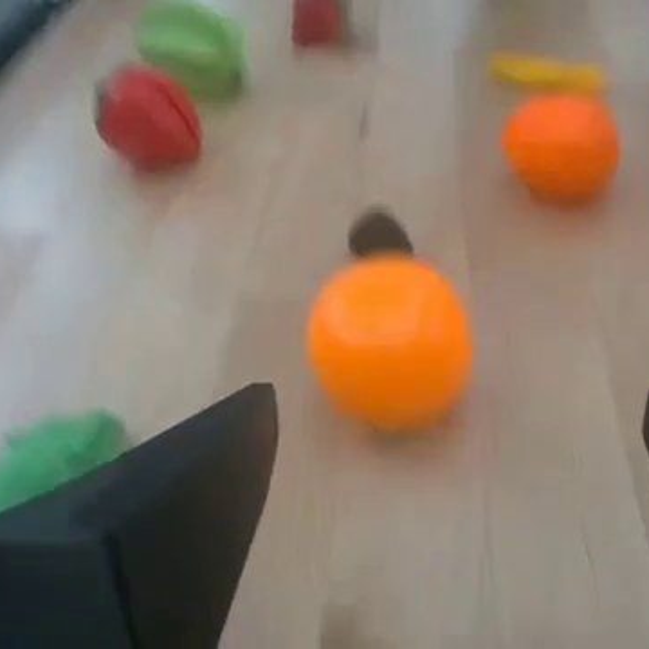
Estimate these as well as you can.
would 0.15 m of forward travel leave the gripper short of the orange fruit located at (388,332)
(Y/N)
N

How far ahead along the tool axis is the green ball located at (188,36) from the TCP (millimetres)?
256 mm

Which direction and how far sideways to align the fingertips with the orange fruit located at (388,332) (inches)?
0.7 in to the left

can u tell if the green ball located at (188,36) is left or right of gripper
left

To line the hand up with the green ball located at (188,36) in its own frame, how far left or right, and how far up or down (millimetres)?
134 mm to the left, 87 mm up

